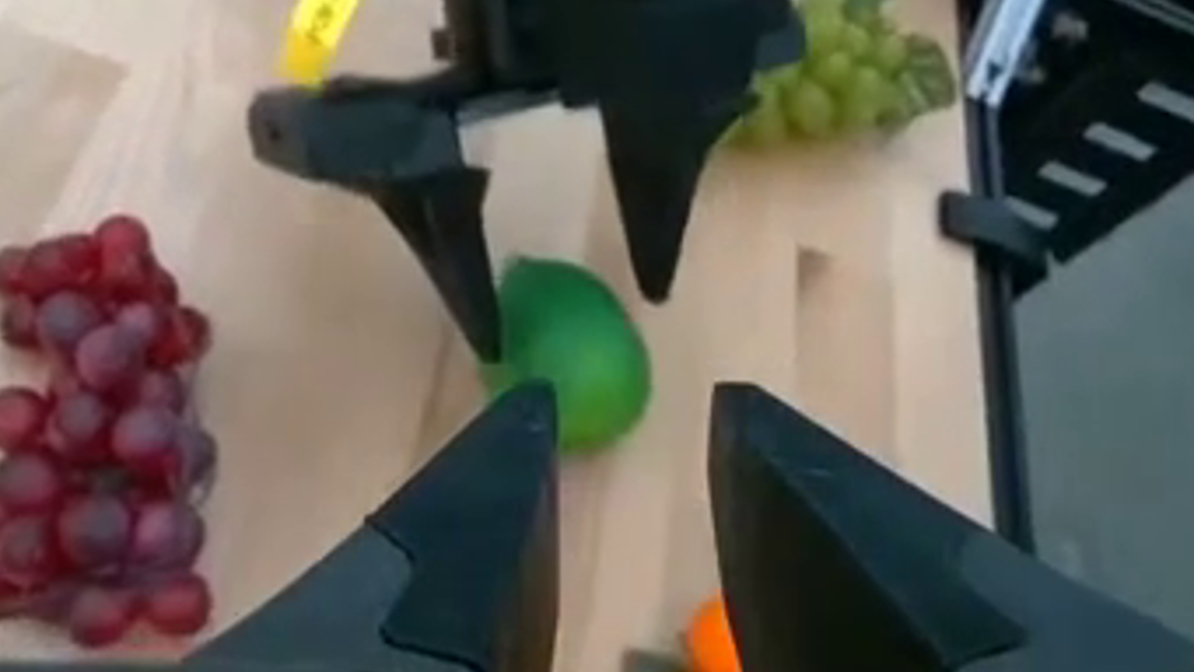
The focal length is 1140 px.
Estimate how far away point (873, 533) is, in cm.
7.3
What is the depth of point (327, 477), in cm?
36.5
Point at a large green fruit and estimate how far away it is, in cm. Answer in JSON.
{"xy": [568, 330], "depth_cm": 37.5}
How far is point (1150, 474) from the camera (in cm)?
164.0
